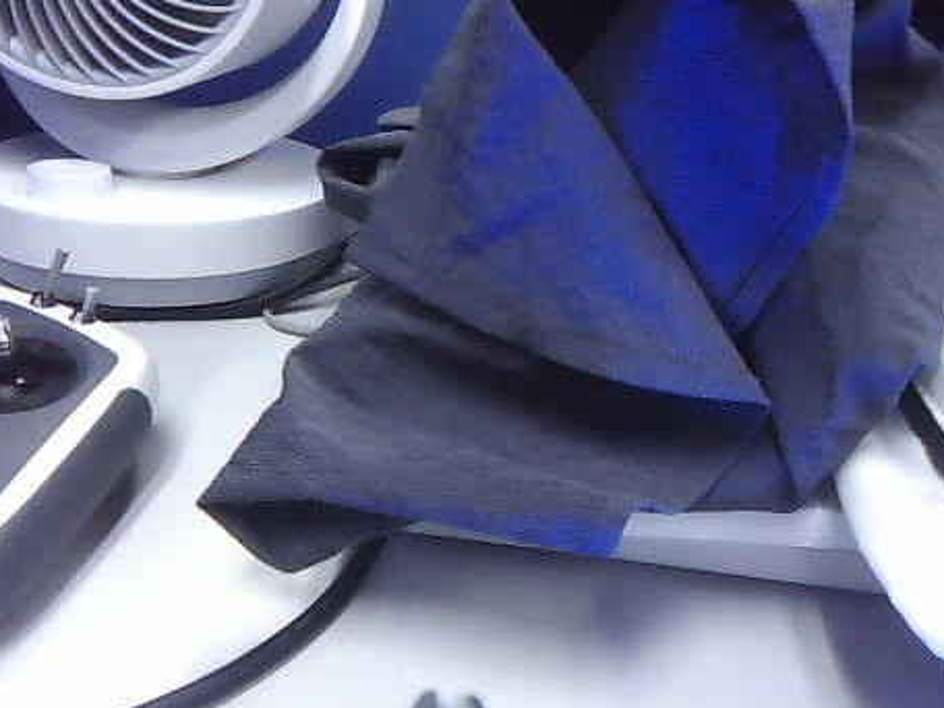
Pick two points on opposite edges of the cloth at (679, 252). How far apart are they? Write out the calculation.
Real size: about 16.8 cm
Edge pixels: (419, 126), (918, 369)
Size in the image = sqrt((918 - 419)^2 + (369 - 126)^2) = 555 px
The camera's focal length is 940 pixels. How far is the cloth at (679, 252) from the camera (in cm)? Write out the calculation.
Distance from the camera = focal length * real size / size in the image = 940 * 16.8 / 555 = 28.5 cm
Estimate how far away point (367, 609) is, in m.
0.324
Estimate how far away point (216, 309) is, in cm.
49.7
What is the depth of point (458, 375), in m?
0.302
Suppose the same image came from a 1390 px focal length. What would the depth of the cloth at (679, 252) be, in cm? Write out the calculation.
Distance from the camera = focal length * real size / size in the image = 1390 * 16.8 / 555 = 42.1 cm
